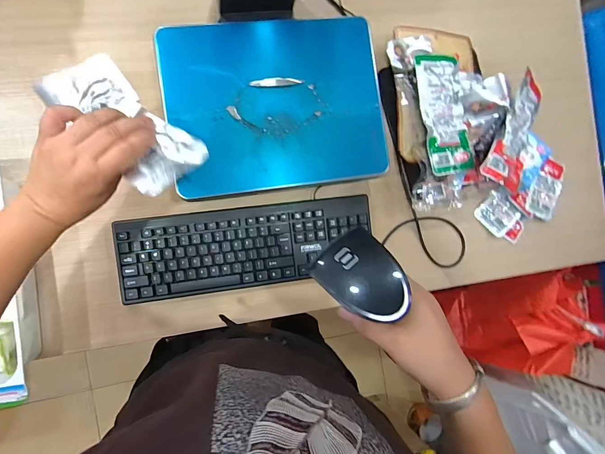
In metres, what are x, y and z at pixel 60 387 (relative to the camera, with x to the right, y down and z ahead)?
(-0.937, 0.620, 1.239)

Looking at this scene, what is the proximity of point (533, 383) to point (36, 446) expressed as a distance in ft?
5.91

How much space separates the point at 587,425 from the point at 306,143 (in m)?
1.11

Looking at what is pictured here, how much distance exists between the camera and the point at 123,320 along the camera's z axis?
548 mm

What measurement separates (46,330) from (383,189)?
628 millimetres

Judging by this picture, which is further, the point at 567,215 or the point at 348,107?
the point at 567,215

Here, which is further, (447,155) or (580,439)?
(580,439)

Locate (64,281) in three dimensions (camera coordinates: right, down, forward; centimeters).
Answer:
(-39.2, 8.9, 53.0)

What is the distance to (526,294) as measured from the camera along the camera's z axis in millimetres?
900

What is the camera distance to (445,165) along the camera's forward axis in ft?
2.00

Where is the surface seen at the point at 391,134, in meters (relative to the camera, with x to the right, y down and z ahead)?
(0.165, -0.175, 0.662)

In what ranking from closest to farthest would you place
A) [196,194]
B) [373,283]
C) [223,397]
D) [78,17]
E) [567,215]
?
[223,397], [373,283], [196,194], [78,17], [567,215]

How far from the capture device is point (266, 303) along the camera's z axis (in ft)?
1.94

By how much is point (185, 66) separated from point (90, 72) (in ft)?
0.55

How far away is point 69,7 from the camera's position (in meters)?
0.55

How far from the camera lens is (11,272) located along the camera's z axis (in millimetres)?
299

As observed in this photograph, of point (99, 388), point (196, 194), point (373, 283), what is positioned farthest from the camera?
point (99, 388)

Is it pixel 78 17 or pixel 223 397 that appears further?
pixel 78 17

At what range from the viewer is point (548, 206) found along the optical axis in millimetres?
729

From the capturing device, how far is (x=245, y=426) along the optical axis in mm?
233

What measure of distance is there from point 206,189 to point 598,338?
98.3 cm

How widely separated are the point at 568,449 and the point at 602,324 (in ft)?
1.19

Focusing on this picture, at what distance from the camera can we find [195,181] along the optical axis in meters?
0.49
